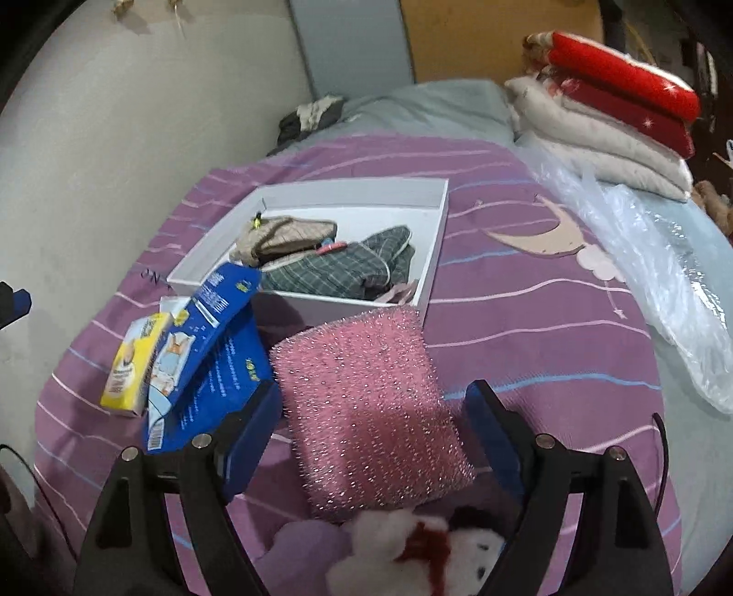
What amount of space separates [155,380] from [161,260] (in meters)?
0.220

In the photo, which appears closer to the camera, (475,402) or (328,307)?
(475,402)

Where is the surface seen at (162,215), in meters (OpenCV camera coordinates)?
(-0.467, -0.201, 0.468)

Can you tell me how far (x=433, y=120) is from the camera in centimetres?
58.6

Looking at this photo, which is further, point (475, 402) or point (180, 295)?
point (180, 295)

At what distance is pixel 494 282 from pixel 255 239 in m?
0.205

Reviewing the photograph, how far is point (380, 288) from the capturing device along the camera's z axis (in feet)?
0.599

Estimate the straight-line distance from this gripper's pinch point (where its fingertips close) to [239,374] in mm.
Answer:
71

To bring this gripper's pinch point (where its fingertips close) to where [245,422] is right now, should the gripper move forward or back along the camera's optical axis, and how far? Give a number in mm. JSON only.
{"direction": "back", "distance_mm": 50}

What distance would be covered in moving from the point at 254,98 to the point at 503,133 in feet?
2.420

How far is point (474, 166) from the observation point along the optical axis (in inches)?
12.35

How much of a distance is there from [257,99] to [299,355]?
92.3cm

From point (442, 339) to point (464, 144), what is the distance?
331 millimetres

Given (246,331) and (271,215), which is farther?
(271,215)

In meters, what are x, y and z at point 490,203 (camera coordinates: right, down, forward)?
(0.125, -0.111, 0.268)

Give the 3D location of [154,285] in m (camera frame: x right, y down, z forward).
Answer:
(-0.261, -0.025, 0.259)

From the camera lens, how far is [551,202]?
254 millimetres

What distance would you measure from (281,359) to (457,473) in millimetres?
101

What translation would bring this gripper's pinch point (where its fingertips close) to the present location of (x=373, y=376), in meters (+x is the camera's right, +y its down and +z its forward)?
(-0.001, -0.005, -0.003)

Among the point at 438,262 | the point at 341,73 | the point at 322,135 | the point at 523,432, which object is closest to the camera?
the point at 523,432

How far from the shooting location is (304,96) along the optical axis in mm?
887

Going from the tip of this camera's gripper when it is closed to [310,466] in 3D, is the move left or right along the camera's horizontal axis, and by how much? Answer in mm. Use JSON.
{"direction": "left", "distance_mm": 30}

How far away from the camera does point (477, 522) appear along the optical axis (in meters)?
0.096

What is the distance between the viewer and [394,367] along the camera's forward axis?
0.128 metres

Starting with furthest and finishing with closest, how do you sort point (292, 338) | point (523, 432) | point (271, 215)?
point (271, 215) → point (292, 338) → point (523, 432)

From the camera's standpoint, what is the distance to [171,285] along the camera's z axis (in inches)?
9.74

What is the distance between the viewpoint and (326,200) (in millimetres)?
336
